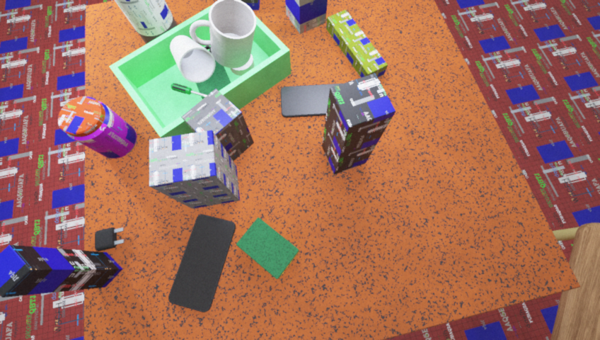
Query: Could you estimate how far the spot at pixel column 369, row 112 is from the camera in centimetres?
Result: I'd say 38.5 centimetres.
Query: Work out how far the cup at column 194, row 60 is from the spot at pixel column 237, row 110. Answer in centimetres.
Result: Close to 22.5 centimetres.
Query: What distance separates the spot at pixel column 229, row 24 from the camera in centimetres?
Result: It's about 59.9 centimetres away.
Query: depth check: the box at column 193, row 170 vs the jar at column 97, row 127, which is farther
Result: The jar is deeper.
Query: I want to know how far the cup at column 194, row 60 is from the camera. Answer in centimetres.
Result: About 61.4 centimetres.
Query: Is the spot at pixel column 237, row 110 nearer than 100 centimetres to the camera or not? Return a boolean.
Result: true
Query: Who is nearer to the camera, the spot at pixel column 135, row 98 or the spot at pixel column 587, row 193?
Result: The spot at pixel column 135, row 98, I think.
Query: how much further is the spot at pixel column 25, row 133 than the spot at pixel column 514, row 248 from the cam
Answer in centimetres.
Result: Roughly 78.4 centimetres farther from the camera.
